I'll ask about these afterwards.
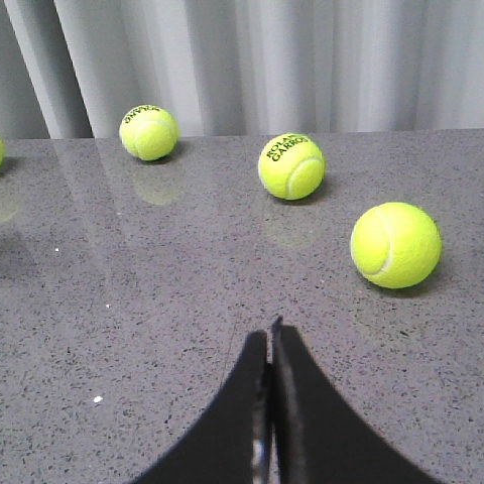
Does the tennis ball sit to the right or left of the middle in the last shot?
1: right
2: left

1

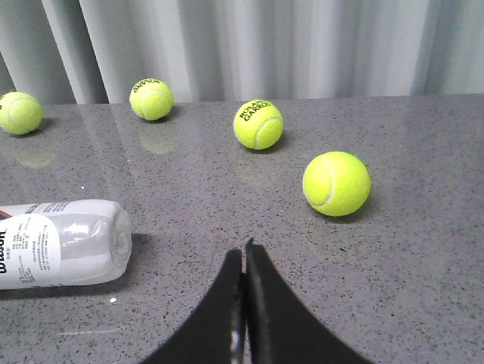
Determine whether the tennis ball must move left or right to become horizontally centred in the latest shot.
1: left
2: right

1

